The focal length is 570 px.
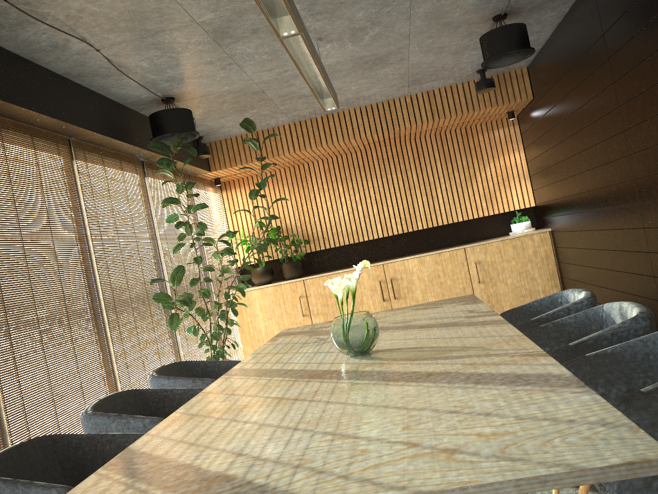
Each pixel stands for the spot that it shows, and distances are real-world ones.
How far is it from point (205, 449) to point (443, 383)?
990 mm

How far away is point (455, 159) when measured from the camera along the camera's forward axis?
8.98 m

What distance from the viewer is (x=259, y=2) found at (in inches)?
115

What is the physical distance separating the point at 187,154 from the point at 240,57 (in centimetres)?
254

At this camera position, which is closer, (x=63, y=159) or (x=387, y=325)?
(x=387, y=325)

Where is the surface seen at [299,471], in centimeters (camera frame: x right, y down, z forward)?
(-9, 68, 172)

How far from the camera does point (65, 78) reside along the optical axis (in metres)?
4.91

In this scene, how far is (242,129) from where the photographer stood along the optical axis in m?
7.97

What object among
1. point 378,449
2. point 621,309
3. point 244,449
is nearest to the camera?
point 378,449

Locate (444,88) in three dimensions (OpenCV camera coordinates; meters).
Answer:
(1.59, -2.19, 7.88)

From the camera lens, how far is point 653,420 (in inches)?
79.8

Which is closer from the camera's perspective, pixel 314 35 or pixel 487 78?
pixel 314 35

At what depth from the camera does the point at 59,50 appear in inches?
172

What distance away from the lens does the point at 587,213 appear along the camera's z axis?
21.3ft

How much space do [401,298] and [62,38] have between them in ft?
18.9

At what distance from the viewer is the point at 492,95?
7793 millimetres

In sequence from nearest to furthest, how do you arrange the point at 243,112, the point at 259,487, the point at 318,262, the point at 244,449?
the point at 259,487 < the point at 244,449 < the point at 243,112 < the point at 318,262

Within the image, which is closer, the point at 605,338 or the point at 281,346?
the point at 605,338

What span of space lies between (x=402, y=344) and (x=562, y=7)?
4175 mm

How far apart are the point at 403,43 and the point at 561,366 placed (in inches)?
171

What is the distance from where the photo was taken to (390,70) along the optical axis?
6615 mm

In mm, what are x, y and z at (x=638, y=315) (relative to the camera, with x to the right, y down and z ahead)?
(1602, 354, 2951)

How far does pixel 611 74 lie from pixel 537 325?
267 centimetres
